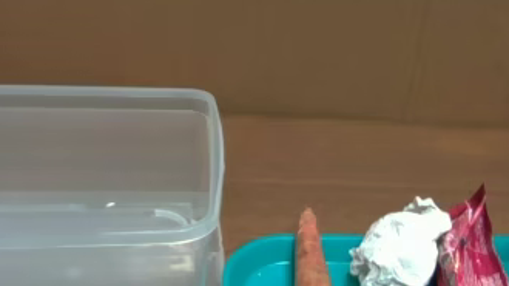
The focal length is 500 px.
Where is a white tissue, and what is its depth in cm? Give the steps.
Location: (392, 266)
Edge pixels: (364, 238), (435, 259)
Span in pixels = sqrt((435 - 364)**2 + (259 - 238)**2) = 74 px
True span ~ 5.0 cm
Depth = focal length * true span / span in pixels = 500 * 5.0 / 74 = 33.8 cm
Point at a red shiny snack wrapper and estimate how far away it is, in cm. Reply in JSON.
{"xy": [474, 285], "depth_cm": 33.6}
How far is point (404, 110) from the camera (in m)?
0.624
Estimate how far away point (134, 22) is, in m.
0.558
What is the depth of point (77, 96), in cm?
36.4
